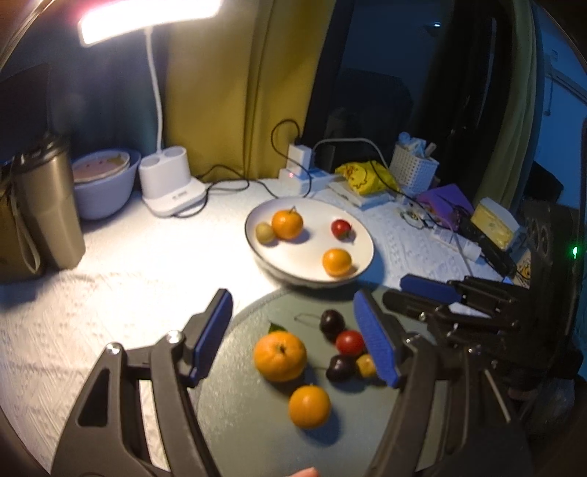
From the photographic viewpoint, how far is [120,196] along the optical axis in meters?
0.27

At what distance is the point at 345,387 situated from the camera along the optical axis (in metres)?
0.17

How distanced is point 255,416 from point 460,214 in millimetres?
541

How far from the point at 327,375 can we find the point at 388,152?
2.210 feet

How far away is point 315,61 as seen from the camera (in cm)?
29.7

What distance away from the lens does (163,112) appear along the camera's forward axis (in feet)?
0.97

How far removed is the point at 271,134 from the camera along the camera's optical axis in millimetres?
398

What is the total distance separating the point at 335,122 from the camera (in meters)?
0.52

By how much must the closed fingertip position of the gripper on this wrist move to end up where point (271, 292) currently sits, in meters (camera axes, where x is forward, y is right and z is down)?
(0.115, -0.023, 0.027)

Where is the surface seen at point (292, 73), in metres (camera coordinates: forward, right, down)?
(0.316, 0.002, -0.285)

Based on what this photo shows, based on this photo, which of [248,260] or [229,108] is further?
[229,108]

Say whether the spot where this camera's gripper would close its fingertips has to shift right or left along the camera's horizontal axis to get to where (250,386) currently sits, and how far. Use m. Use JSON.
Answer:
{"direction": "left", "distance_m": 0.035}

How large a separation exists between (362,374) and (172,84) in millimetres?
459

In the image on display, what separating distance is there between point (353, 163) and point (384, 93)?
0.31 m

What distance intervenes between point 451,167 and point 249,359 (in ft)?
3.98

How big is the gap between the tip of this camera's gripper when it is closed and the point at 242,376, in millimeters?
100

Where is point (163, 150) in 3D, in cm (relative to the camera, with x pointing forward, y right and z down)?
(32.5, -22.4, -15.1)

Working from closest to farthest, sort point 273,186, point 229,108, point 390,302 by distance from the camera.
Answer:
point 390,302 → point 229,108 → point 273,186

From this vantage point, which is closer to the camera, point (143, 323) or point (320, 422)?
point (320, 422)

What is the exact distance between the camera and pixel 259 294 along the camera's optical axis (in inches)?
9.47

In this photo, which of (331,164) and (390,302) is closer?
(390,302)

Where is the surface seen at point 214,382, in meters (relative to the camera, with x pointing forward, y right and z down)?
(0.153, -0.066, 0.123)

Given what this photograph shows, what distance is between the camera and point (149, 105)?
24.1 cm

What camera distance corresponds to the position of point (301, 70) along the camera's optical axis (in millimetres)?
310

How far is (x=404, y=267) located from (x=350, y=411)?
0.771ft

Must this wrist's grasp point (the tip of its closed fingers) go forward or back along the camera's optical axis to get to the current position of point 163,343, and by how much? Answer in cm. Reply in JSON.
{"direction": "back", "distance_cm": 6.5}

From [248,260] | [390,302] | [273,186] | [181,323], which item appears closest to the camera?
[390,302]
